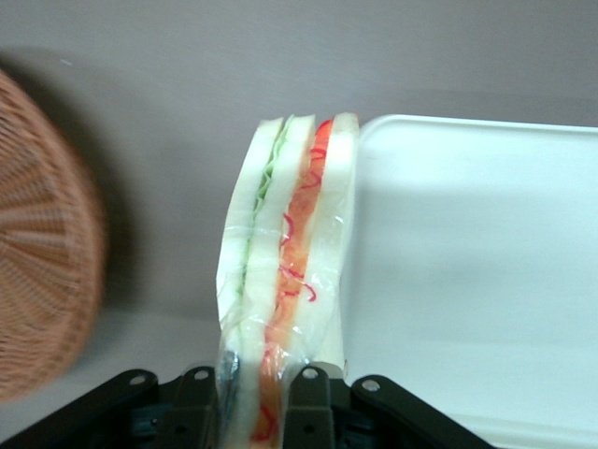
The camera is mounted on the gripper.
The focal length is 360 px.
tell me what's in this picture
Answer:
a black gripper holds a plastic-wrapped sandwich above a grey surface, with a white tray on the right and part of a brown wicker basket on the left.
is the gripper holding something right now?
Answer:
yes, it has a wrapped sandwich between its jaws.
What's the z-distance of the sandwich at <285, 280> from the camera? Answer in a sentence.
Answer:
Looking through the camera, the sandwich at <285, 280> is about 5.1 inches away.
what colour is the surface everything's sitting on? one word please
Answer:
grey
Determine whether the spot at <128, 209> is positioned at a distance of less than 20 inches from the camera. (Y/N)
Answer:
Y
Where along the depth axis is the spot at <551, 19>, counting from the camera? Answer in a sentence.
Answer:
From the lens, the spot at <551, 19> is about 9.4 inches away.
